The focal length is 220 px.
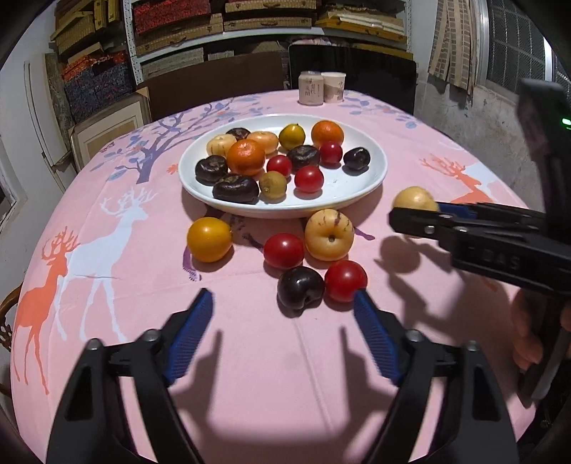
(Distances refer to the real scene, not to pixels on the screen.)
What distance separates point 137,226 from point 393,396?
291 mm

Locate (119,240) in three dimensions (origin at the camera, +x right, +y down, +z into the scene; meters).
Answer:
(-0.187, 0.006, 0.202)

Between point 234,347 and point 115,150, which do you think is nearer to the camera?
point 234,347

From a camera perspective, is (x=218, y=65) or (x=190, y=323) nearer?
(x=190, y=323)

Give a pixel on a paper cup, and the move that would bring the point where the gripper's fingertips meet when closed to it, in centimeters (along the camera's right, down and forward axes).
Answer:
(334, 86), offset (13.5, -42.0, 33.5)

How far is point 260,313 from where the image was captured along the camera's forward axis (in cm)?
15.0

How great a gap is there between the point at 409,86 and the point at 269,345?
1841 mm

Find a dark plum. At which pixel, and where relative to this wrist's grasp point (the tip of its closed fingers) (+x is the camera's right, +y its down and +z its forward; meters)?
(302, 291), offset (0.013, 0.001, 0.007)

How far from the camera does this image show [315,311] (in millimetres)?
149

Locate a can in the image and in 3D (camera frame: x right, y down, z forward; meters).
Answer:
(311,87), at (0.073, -0.363, 0.450)

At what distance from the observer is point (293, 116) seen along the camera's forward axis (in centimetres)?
33.3

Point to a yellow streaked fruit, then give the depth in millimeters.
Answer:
[414, 200], 138 millimeters

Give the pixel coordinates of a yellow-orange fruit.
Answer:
(209, 239)

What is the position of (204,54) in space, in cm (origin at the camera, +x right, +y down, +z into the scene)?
(-46.1, -107.3, 91.4)

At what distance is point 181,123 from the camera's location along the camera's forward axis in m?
0.465

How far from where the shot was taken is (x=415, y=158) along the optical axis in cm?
29.2

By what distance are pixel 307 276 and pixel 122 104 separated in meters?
1.451

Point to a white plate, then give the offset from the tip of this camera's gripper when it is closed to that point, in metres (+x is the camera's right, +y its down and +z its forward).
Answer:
(343, 187), offset (0.067, -0.086, 0.100)

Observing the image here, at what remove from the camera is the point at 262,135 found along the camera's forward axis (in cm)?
26.8

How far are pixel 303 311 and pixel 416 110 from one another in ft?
6.287

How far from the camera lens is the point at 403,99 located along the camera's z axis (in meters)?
1.231

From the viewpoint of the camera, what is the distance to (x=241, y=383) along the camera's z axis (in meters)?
0.115

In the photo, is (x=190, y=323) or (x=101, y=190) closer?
(x=190, y=323)
